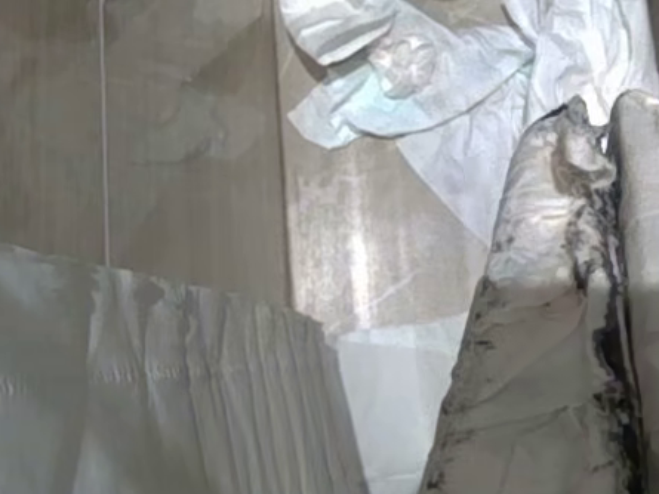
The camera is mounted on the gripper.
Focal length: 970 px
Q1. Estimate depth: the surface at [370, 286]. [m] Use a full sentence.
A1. The surface at [370, 286] lies at roughly 0.729 meters from the camera.

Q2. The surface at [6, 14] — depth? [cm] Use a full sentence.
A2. The surface at [6, 14] has a depth from the camera of 40.1 centimeters.

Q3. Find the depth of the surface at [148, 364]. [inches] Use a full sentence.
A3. The camera sees the surface at [148, 364] at a depth of 10.0 inches.

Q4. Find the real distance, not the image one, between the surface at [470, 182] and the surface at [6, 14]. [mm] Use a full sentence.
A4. The segment joining the surface at [470, 182] and the surface at [6, 14] has a length of 399 millimeters.

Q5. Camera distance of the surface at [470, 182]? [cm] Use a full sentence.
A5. Measured from the camera, the surface at [470, 182] is 72.4 centimeters away.

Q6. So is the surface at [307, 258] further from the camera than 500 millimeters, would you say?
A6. Yes.

